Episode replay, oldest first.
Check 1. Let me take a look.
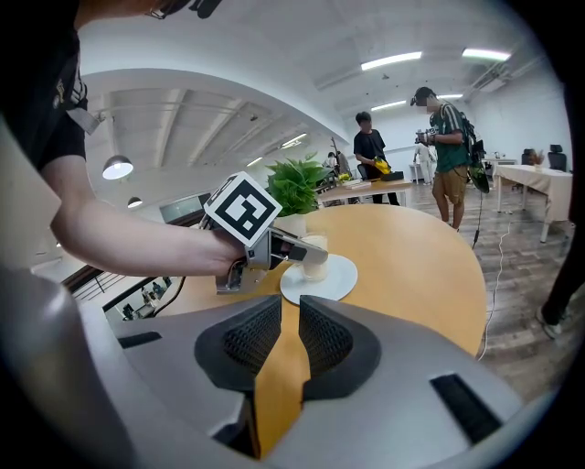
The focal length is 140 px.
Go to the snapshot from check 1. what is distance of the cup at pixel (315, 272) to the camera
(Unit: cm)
about 24.8 centimeters

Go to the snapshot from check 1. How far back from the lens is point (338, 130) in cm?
about 361.8 centimeters

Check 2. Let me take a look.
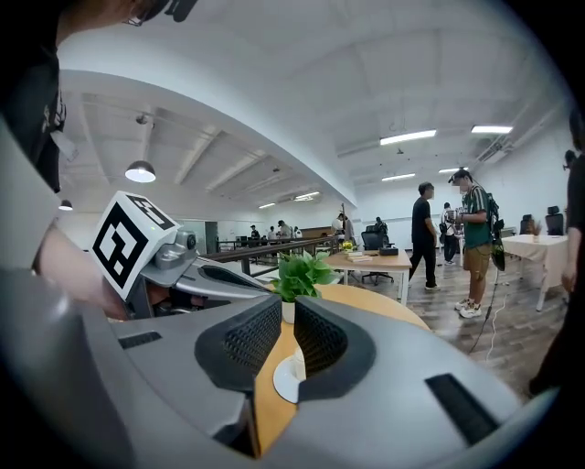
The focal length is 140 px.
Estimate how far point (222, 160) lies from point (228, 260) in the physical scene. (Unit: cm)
about 399.5 centimeters

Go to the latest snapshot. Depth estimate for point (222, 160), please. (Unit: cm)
about 374.7 centimeters

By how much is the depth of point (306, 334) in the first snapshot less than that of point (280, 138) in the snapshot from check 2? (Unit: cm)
156.9 centimeters

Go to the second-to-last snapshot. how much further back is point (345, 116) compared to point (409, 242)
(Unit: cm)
about 399.3 centimeters

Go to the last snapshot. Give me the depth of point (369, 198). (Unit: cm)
about 539.4 centimeters

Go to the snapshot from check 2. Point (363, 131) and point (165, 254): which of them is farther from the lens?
point (363, 131)

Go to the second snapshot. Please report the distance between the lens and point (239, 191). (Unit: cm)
about 590.1 centimeters

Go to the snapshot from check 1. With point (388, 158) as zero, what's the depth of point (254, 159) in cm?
about 126.5 centimeters

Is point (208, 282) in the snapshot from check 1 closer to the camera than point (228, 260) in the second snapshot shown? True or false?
true

